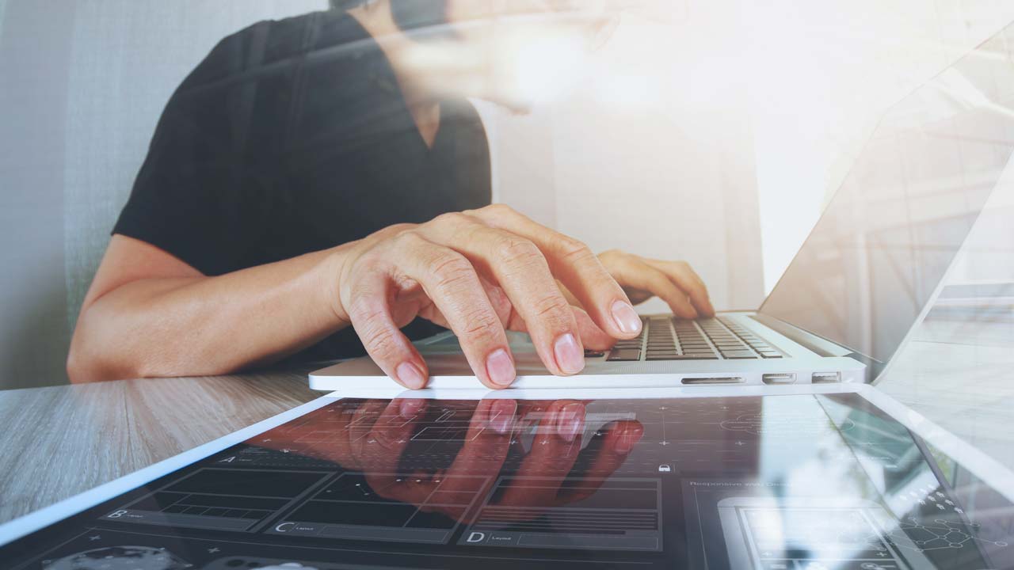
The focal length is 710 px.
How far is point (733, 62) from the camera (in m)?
0.629
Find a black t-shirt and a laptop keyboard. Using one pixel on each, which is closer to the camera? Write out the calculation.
Black t-shirt: at (299, 155), depth ≈ 70.8 cm
Laptop keyboard: at (691, 342), depth ≈ 40.9 cm
Compare the depths: 40.9 < 70.8
Answer: laptop keyboard
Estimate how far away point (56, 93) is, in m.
0.716
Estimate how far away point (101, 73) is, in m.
0.722
